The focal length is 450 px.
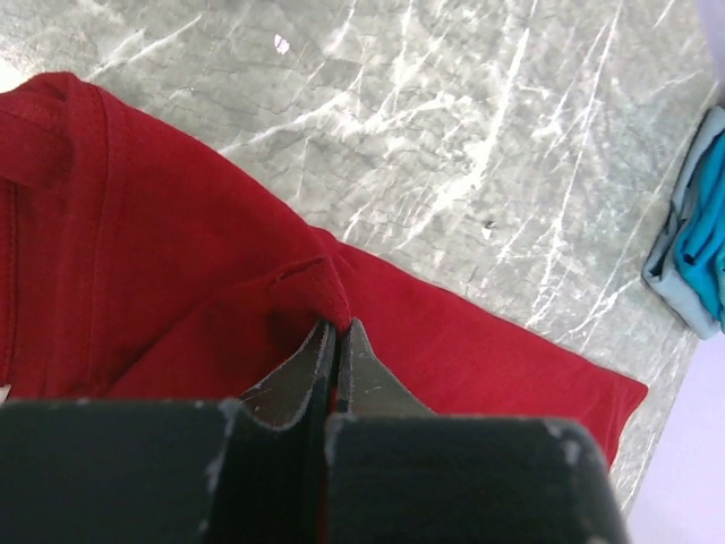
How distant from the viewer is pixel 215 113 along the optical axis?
176 mm

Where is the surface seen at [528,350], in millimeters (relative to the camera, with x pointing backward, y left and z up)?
(-347, -132, -60)

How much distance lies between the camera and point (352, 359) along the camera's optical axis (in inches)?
4.09

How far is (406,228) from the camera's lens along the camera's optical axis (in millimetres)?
252

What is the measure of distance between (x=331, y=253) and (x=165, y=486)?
0.613 ft

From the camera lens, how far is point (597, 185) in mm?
373

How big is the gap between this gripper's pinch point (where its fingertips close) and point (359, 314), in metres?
0.084

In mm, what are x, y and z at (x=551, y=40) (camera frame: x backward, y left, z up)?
(-291, -126, 155)

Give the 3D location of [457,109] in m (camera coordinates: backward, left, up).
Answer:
(-0.254, -0.055, 0.095)

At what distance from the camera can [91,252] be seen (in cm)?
14.8

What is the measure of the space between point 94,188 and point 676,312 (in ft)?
2.093

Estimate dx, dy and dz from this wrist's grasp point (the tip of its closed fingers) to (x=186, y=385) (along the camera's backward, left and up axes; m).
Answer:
(-0.026, 0.063, -0.026)

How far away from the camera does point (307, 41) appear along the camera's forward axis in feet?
0.628

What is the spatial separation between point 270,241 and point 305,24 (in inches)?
3.75

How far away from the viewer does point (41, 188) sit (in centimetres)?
13.9

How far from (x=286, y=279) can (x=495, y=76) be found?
19.0cm

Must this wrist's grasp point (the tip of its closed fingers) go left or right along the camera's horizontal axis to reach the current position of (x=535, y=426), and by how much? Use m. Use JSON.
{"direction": "right", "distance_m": 0.019}

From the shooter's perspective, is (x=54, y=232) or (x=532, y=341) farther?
(x=532, y=341)

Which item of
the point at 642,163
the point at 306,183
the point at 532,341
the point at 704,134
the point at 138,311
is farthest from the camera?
the point at 704,134

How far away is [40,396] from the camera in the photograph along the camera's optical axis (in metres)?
0.149

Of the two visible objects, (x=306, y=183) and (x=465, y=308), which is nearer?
(x=306, y=183)

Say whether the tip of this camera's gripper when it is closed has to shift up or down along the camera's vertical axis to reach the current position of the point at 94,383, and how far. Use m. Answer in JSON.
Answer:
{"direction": "down", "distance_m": 0.022}

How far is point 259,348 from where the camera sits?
18.3cm

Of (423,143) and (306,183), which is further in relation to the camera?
(423,143)

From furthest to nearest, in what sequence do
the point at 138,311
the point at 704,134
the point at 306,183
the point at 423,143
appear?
the point at 704,134, the point at 423,143, the point at 306,183, the point at 138,311

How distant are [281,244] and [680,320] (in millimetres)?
629

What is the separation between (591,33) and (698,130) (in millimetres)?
257
